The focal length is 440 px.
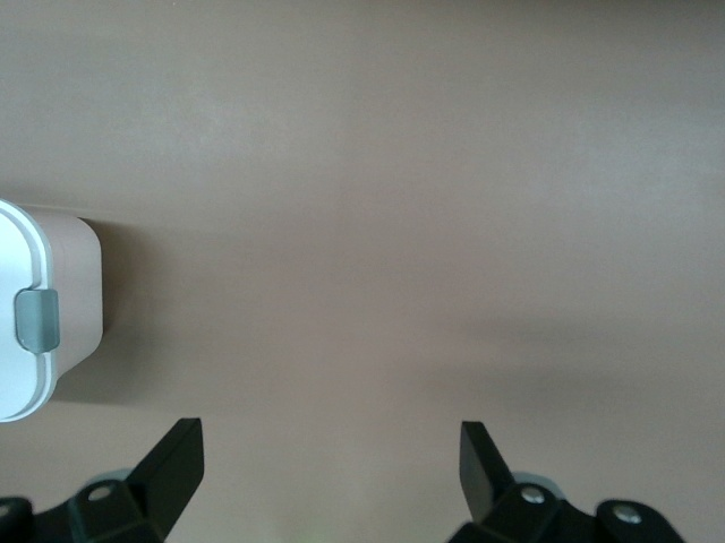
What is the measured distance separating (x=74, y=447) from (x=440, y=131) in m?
0.68

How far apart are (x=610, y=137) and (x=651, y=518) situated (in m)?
0.57

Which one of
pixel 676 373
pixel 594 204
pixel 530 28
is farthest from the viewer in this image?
pixel 676 373

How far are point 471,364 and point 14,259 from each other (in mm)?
543

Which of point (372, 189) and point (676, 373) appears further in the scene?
point (676, 373)

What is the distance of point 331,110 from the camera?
549mm

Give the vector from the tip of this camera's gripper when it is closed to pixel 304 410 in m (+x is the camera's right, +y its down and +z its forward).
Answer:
(-0.076, 0.134, 0.455)

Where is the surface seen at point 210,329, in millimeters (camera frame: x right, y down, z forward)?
(-212, 77, 599)

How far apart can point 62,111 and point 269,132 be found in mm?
263

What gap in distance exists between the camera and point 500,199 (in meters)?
0.57

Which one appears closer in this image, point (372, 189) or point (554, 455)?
point (372, 189)

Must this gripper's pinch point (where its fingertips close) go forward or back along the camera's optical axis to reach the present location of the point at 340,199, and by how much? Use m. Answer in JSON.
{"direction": "forward", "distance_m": 0.404}

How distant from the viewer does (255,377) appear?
610mm

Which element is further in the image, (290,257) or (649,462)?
(649,462)

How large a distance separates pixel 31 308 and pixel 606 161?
2.226 feet

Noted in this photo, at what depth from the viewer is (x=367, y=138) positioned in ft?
1.82

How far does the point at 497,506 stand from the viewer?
0.353 ft

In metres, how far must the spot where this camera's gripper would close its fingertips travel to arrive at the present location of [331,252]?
0.43

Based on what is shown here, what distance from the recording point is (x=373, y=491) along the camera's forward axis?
64.1 centimetres

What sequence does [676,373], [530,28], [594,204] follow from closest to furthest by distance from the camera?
[530,28] → [594,204] → [676,373]

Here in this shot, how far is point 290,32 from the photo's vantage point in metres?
0.53

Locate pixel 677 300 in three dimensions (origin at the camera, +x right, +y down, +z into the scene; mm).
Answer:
(424, 37, 589)

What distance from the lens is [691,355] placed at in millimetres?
603

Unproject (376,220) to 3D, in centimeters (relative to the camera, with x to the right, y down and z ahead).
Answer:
(1.5, -6.9, 57.2)

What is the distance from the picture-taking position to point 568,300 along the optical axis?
59.0 centimetres

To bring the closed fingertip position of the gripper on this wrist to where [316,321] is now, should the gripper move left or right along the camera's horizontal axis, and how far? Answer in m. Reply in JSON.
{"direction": "left", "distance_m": 0.055}

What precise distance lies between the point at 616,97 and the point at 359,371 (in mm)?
486
